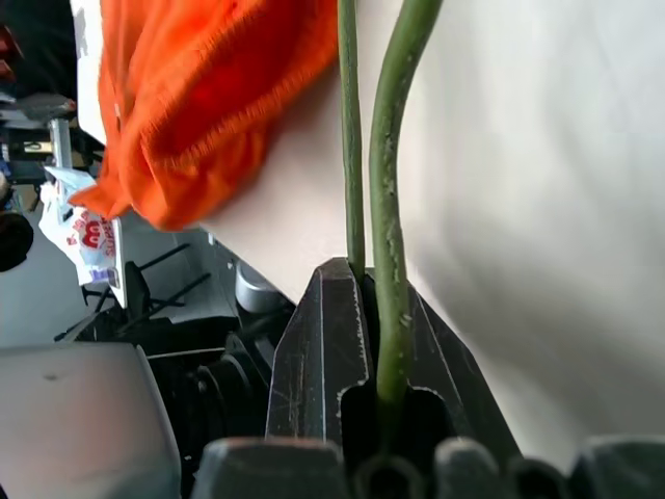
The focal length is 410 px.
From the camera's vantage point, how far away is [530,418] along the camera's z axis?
0.320 ft

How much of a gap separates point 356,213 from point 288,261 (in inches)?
3.15

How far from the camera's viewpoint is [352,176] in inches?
3.28

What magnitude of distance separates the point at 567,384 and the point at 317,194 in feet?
0.292

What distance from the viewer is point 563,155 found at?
0.084m

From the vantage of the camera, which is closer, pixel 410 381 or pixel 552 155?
pixel 410 381

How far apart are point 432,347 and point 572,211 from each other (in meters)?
0.046

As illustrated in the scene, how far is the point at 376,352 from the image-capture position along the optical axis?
6.4 cm

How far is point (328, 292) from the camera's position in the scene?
0.237 ft

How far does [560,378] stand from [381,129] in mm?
72

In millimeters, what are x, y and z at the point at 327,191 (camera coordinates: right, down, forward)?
(0, -19, 134)

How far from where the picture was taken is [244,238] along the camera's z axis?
0.184 metres

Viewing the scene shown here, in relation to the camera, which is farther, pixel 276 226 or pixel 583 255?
pixel 276 226

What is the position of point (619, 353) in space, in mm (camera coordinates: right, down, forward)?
(60, 22, 83)

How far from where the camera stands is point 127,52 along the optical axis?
234mm

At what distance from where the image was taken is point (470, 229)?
10.2 cm

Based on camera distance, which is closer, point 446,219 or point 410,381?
point 410,381
